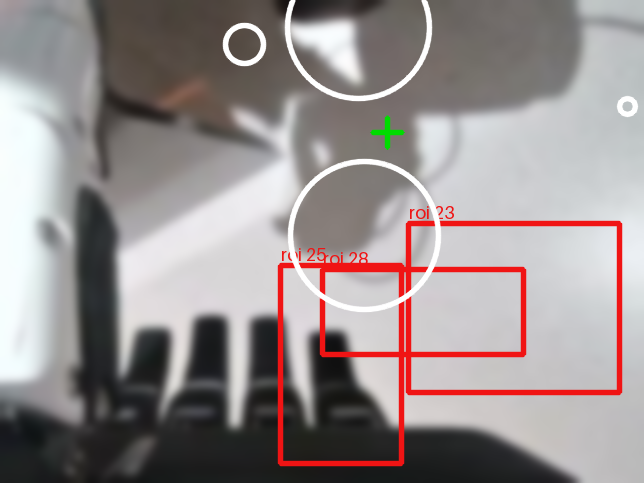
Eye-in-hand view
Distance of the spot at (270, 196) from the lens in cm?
62.0cm
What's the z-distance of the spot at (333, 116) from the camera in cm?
59.7cm
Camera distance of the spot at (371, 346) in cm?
65.5cm
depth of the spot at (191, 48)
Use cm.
58.5cm
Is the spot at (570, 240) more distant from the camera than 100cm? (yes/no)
No
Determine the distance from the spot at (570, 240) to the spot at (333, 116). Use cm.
28.2cm
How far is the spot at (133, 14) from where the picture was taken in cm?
57.8cm
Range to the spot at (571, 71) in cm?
58.2cm
